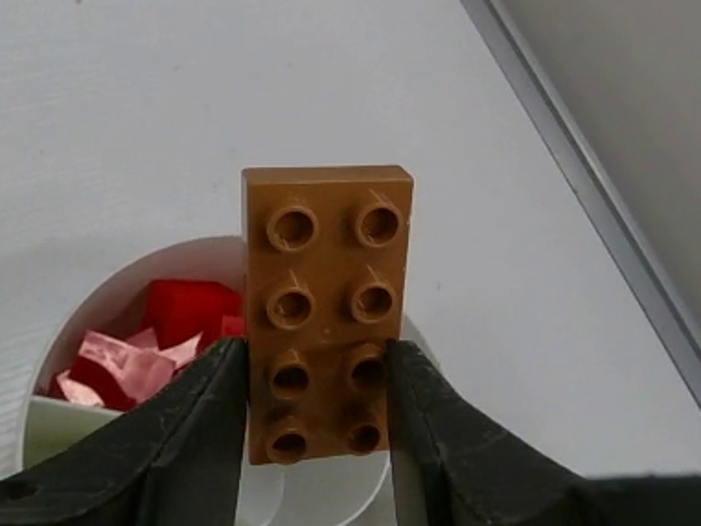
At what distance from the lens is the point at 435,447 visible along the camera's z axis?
0.089 metres

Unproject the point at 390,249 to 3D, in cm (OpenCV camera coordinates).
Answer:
(0.8, -0.3, 13.9)

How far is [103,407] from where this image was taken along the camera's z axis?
230 millimetres

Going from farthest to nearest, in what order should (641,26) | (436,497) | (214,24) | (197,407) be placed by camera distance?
1. (641,26)
2. (214,24)
3. (197,407)
4. (436,497)

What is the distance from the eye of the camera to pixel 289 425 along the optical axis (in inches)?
5.73

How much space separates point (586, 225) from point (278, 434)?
374mm

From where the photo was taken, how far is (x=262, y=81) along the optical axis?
16.00 inches

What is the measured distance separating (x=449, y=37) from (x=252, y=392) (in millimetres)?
400

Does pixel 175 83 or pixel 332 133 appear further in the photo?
pixel 332 133

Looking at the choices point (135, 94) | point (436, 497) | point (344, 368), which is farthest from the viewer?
point (135, 94)

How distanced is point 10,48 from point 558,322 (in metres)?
0.331

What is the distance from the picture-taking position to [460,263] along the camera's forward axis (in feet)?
1.360

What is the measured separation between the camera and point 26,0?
36.2cm

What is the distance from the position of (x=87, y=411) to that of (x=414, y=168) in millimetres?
269

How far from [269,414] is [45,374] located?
9.5 cm

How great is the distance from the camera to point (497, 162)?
18.18 inches

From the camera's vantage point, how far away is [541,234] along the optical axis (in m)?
0.452

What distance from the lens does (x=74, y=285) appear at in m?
0.314

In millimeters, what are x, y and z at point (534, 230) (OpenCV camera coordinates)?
(115, -20, 452)

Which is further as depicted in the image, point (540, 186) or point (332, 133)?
point (540, 186)

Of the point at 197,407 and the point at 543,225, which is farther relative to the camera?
the point at 543,225

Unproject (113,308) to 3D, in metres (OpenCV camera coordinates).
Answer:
(-0.080, 0.015, 0.241)

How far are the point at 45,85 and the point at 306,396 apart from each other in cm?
27.1
